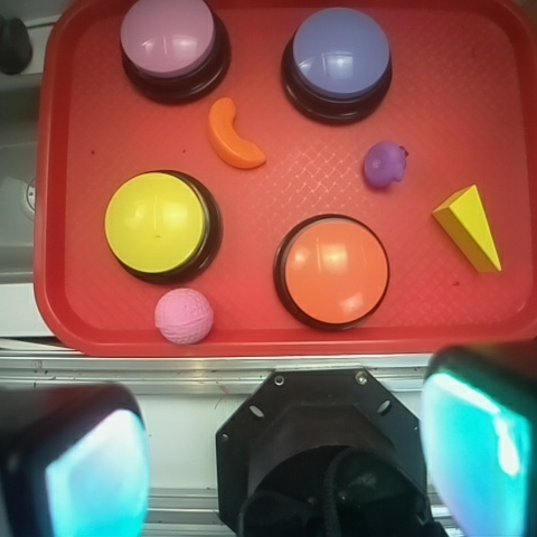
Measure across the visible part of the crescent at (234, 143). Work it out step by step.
Real size ~ 5.5 cm
Edge pixels: (212, 105), (249, 169)
Size in the image = sqrt((249 - 212)**2 + (169 - 105)**2) = 74 px
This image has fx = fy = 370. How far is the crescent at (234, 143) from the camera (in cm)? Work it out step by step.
Depth = focal length * real size / size in the image = 370 * 5.5 / 74 = 27.5 cm
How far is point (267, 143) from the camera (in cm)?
28.8
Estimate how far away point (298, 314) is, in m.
0.27
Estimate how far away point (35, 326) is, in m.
0.28
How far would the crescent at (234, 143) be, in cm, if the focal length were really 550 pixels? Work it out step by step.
Depth = focal length * real size / size in the image = 550 * 5.5 / 74 = 40.9 cm
